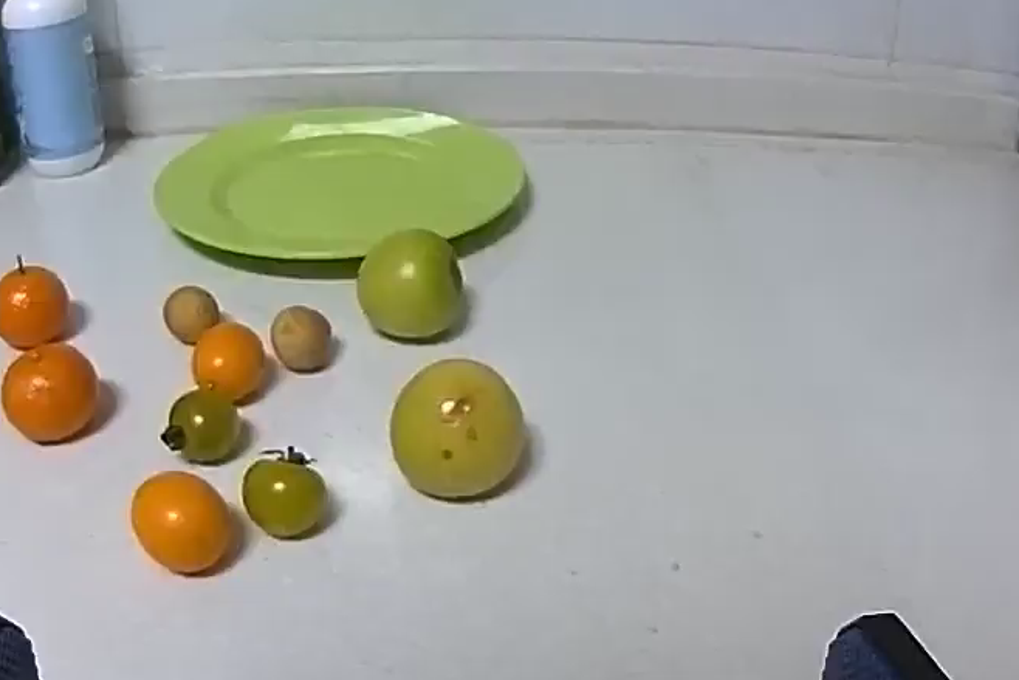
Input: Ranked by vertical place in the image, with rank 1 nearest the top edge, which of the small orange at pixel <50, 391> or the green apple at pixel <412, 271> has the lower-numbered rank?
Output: The green apple
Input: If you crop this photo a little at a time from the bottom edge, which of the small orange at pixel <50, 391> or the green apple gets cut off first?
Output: The small orange
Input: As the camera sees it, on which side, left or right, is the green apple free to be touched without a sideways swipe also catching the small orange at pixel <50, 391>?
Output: Right
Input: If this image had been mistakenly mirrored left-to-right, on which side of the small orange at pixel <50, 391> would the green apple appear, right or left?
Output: Left
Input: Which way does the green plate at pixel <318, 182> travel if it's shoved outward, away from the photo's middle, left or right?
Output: Left
